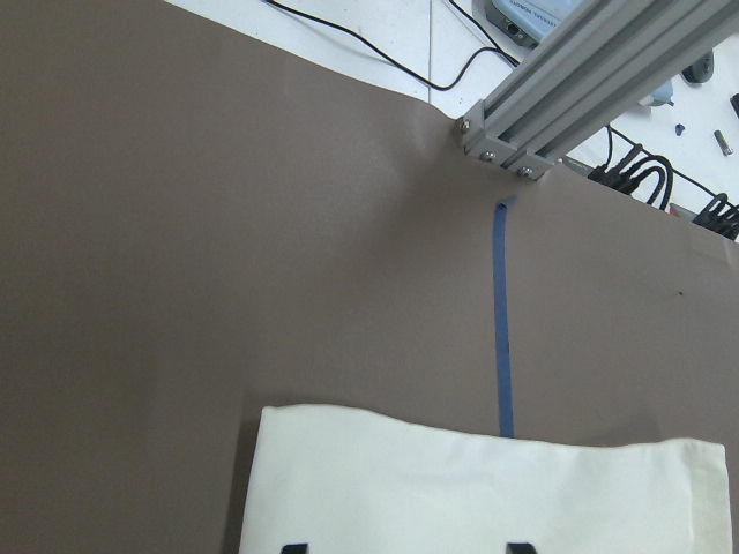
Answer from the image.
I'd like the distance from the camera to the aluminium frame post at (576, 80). Its depth is about 307 mm.
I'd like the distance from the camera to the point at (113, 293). Its depth is about 236 mm.
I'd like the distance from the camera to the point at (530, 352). Its depth is about 339 mm.
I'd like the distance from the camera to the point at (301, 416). Its depth is about 254 mm.
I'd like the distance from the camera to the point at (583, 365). Its depth is about 357 mm.
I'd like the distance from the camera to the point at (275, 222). Its depth is about 287 mm.
